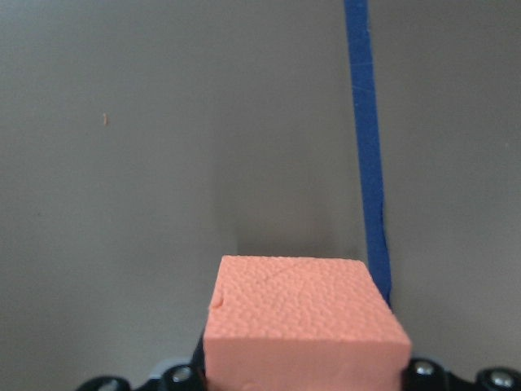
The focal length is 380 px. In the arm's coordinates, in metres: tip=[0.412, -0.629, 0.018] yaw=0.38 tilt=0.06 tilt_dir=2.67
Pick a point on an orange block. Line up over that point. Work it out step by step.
Orange block: at (295, 323)
Going straight down, the gripper lands at: (290, 333)
Offset right in the picture ≈ 0.001 m
Offset up in the picture ≈ 0.019 m
Picture right, in the arm's axes = (cos(yaw), sin(yaw)) = (cos(0.38), sin(0.38)) = (0.929, 0.371)
Picture up, in the arm's axes = (-sin(yaw), cos(yaw)) = (-0.371, 0.929)
Move = offset right · picture right + offset up · picture up = 0.001 · (0.929, 0.371) + 0.019 · (-0.371, 0.929) = (-0.006, 0.018) m
Target = tip + move = (0.412, -0.629) + (-0.006, 0.018) = (0.406, -0.611) m
Length of the move = √((-0.006)² + 0.018²) = 0.019 m
Lined up before the move (within 0.02 m)? 0.019 < 0.02, so yes
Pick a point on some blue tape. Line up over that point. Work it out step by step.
Blue tape: at (356, 14)
Going straight down, the gripper lands at: (290, 333)
Offset right in the picture ≈ 0.030 m
Offset up in the picture ≈ 0.135 m
Picture right, in the arm's axes = (cos(yaw), sin(yaw)) = (cos(0.38), sin(0.38)) = (0.929, 0.371)
Picture up, in the arm's axes = (-sin(yaw), cos(yaw)) = (-0.371, 0.929)
Move = offset right · picture right + offset up · picture up = 0.030 · (0.929, 0.371) + 0.135 · (-0.371, 0.929) = (-0.022, 0.137) m
Target = tip + move = (0.412, -0.629) + (-0.022, 0.137) = (0.390, -0.492) m
Length of the move = √((-0.022)² + 0.137²) = 0.139 m
Lined up before the move (within 0.02 m)? 0.139 ≥ 0.02, so no
